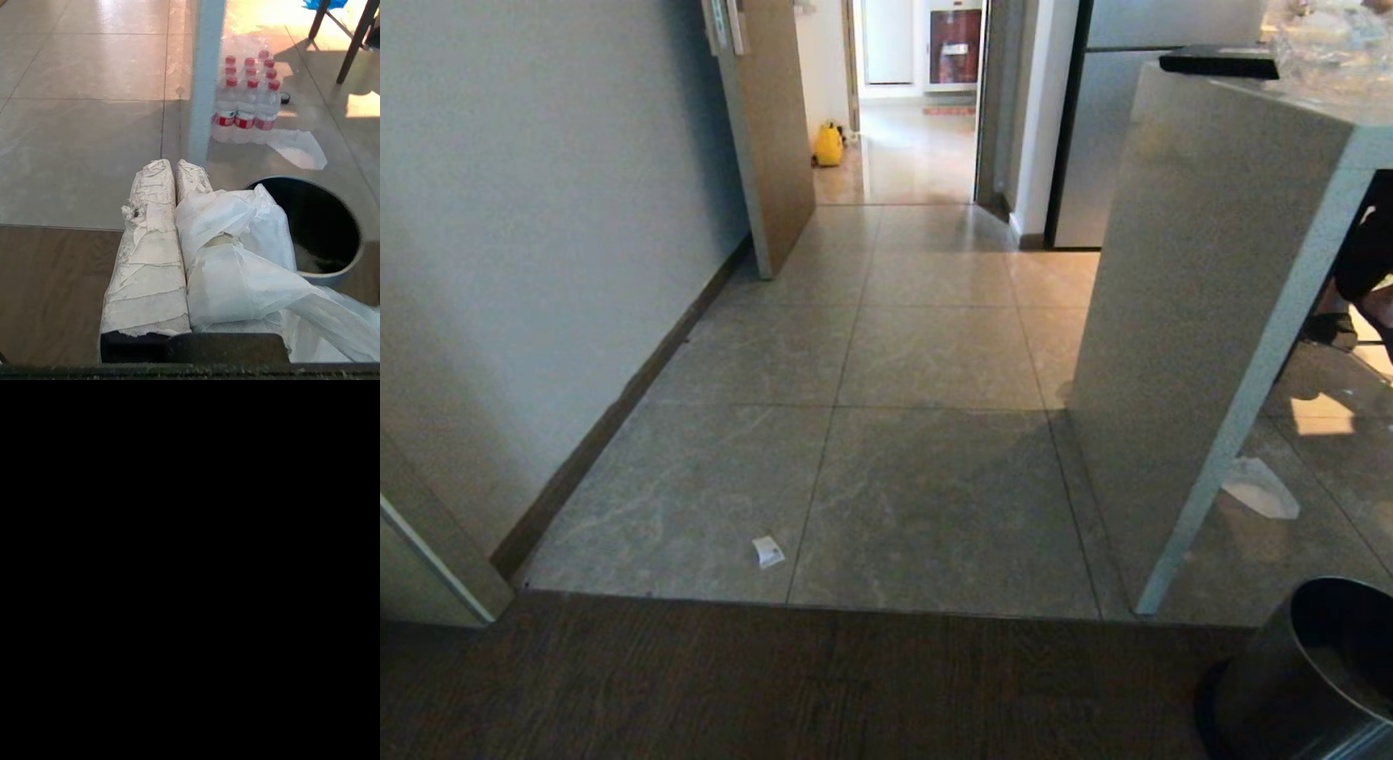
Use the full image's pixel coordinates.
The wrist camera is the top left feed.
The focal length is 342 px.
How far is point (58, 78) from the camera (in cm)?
148.5
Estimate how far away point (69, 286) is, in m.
0.814
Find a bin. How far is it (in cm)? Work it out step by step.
Position in the image: (311, 226)
Opposite edges: (283, 176), (346, 273)
Size in the image = sqrt((346 - 283)^2 + (273 - 176)^2) = 116 px
Real size: about 19.5 cm
Distance = focal length * real size / size in the image = 342 * 19.5 / 116 = 57.5 cm
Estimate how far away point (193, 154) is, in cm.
73.3
